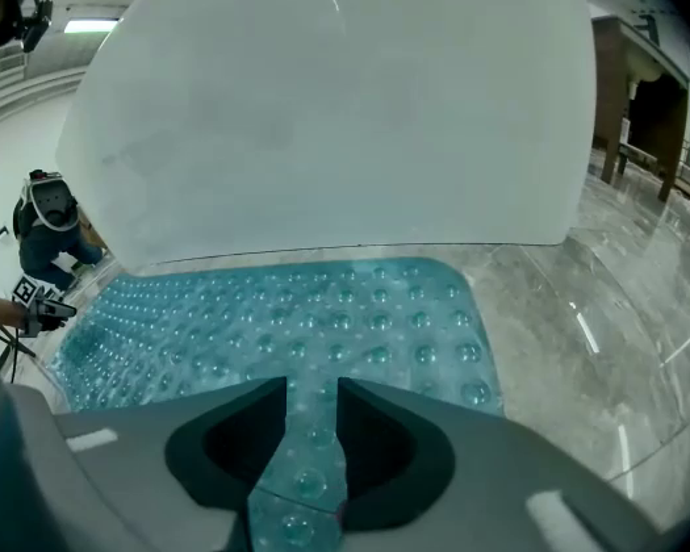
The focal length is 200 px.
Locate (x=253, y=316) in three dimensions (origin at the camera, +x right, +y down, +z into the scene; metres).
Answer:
(-0.141, 0.062, 0.282)

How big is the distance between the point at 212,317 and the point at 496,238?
51.5 centimetres

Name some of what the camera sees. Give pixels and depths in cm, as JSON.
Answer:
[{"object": "mat", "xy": [293, 314], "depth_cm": 27.4}]

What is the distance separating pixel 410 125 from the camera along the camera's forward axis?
0.772ft

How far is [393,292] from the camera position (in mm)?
279

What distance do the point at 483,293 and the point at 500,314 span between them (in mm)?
38

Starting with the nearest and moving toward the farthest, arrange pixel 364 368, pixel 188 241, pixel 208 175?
pixel 364 368, pixel 208 175, pixel 188 241

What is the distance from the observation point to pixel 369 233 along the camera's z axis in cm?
36.0

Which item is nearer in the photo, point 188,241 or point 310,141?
point 310,141

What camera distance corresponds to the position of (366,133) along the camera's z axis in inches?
9.87

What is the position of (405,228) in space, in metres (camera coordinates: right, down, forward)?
(0.106, -0.083, 0.342)

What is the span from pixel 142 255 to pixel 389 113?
0.852 metres

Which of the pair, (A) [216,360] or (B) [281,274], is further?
(B) [281,274]

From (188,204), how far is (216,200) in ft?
0.288

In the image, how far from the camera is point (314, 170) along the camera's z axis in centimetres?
29.5

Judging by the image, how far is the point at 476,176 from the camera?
0.263 m

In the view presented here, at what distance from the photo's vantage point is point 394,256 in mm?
340

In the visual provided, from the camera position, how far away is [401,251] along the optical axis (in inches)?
13.71
